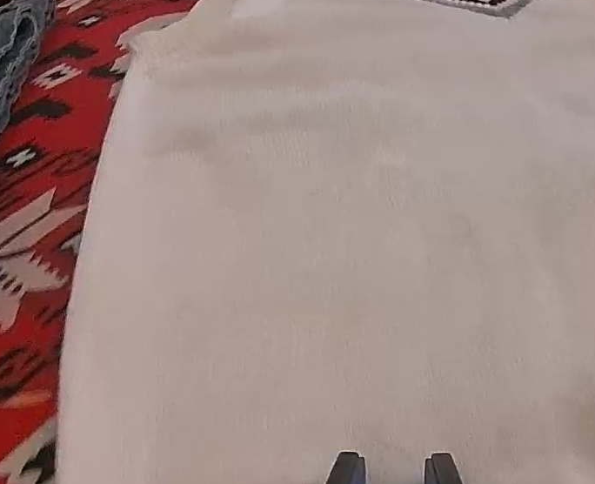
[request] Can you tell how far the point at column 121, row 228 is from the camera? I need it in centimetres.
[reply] 24.6 centimetres
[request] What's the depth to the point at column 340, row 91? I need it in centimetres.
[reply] 30.9 centimetres
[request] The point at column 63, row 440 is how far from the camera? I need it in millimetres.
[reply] 175 millimetres
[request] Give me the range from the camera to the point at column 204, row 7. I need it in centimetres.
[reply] 39.4 centimetres
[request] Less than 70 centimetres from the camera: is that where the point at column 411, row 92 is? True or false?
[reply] true
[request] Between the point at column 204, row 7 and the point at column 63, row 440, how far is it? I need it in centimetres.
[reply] 30.1 centimetres
